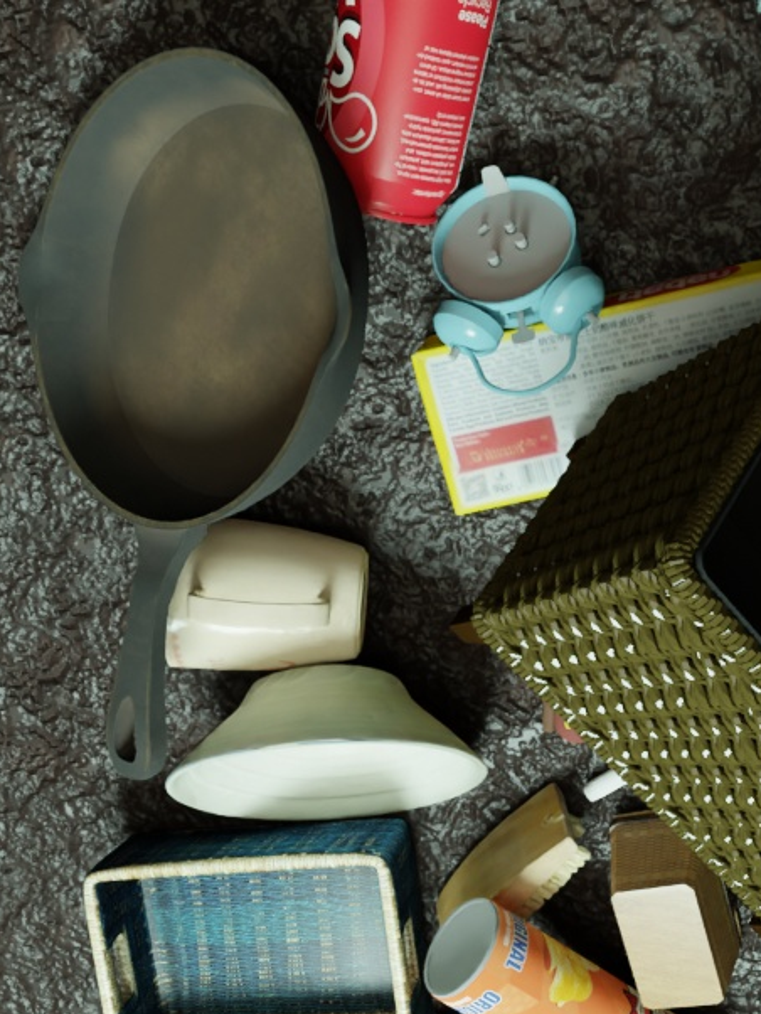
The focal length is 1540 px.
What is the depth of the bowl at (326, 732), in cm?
87.3
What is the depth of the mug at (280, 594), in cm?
84.0
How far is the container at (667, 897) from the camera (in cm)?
91.6
